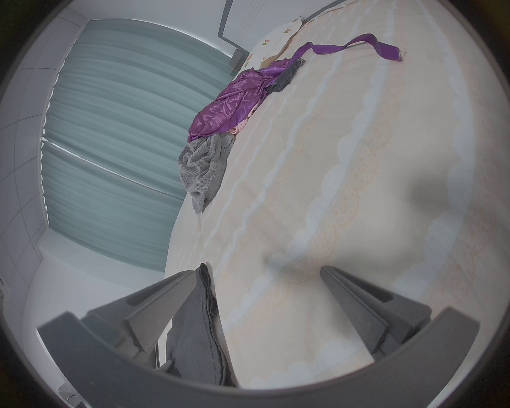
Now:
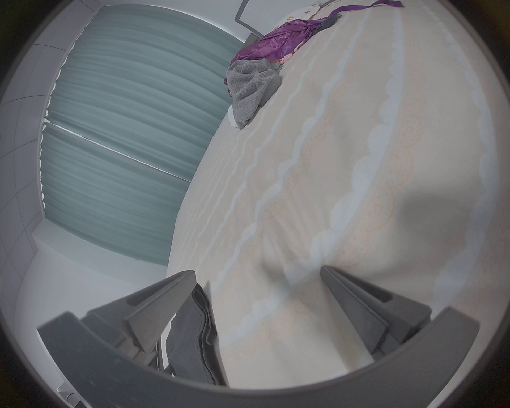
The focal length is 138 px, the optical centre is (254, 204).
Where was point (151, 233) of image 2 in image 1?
[149, 243]
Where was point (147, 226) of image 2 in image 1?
[144, 238]
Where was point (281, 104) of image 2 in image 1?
[208, 233]
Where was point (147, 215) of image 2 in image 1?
[144, 228]
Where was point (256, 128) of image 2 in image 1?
[199, 235]
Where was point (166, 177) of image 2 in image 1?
[160, 195]
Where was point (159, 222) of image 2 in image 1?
[156, 235]
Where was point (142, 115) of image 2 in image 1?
[135, 137]
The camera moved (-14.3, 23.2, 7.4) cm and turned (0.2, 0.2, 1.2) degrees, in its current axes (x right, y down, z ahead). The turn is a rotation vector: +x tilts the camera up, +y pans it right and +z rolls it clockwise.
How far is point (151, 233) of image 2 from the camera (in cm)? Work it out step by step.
Match in image 1: (149, 243)
Lens distortion: too large to triangulate
Depth ≈ 166.3 cm
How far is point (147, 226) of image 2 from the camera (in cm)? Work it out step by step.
Match in image 1: (144, 238)
Lens distortion: too large to triangulate
Depth ≈ 159.7 cm
